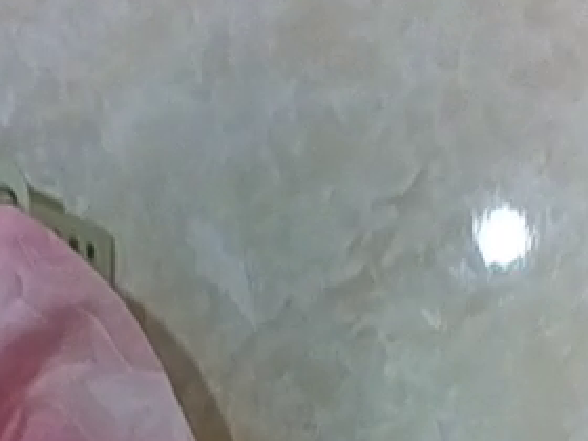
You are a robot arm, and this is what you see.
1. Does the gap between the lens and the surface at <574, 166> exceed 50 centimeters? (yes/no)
No
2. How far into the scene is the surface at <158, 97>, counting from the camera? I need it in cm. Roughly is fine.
About 35 centimeters
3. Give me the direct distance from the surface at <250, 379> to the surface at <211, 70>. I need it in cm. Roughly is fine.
About 15 centimeters
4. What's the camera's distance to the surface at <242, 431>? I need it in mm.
About 306 millimeters
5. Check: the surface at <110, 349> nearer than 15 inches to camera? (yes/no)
Yes
